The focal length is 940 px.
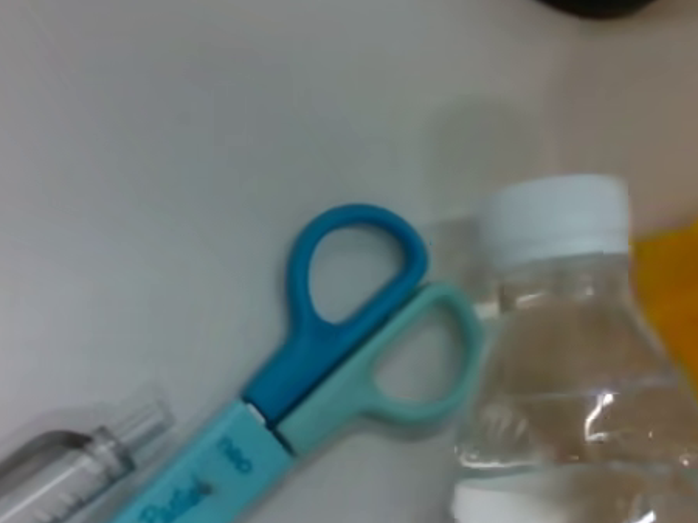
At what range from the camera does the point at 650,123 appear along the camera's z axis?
0.25 meters

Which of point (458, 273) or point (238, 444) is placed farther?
point (458, 273)

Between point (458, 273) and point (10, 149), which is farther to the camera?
point (458, 273)

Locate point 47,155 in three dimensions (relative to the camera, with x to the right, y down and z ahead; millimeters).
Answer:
(-60, -21, 190)

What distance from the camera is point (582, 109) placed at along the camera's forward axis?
0.24 meters

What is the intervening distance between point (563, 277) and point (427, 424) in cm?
5.0

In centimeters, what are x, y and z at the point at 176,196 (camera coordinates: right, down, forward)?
(-3.6, -1.4, 19.9)

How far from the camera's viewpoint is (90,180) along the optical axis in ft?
0.63

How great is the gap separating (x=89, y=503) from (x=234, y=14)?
0.11 m

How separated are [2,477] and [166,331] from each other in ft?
0.13

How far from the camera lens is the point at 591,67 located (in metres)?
0.25

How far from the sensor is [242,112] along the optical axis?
208 millimetres

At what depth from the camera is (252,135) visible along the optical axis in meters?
0.21

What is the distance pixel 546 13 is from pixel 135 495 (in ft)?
0.51

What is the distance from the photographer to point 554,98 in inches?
9.52

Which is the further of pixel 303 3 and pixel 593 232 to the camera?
pixel 303 3

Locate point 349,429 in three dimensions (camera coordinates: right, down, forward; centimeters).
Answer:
(0.0, 3.7, 20.5)

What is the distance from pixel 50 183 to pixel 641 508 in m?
0.13

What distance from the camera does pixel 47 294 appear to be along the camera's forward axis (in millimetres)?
186

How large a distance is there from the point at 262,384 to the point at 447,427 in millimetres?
46

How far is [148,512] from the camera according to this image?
0.18 meters
